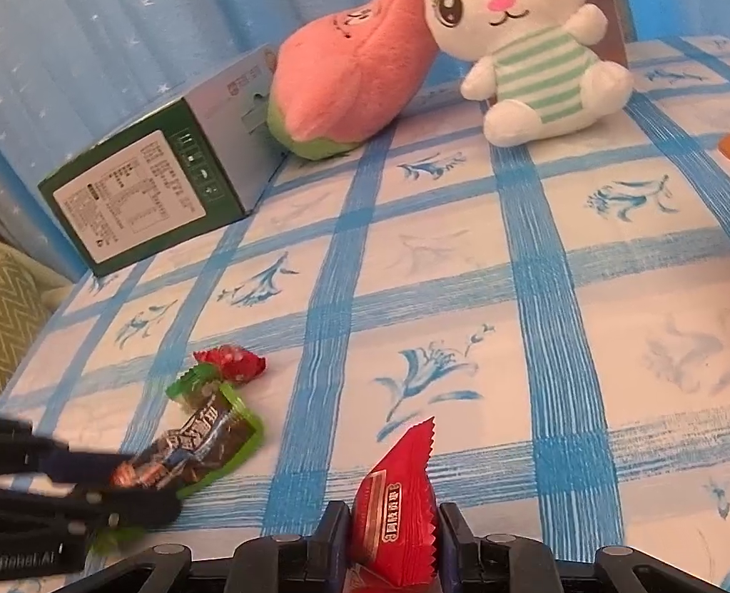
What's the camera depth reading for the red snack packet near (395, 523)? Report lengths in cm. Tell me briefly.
About 11.5 cm.
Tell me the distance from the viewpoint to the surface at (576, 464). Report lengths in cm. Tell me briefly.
About 17.5 cm.
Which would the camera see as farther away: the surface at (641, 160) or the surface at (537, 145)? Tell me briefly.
That's the surface at (537, 145).
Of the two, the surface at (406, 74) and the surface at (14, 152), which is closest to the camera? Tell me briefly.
The closer one is the surface at (406, 74).
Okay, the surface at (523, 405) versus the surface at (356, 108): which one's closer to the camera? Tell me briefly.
The surface at (523, 405) is nearer the lens.
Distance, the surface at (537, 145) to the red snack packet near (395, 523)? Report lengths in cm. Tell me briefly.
33.1 cm
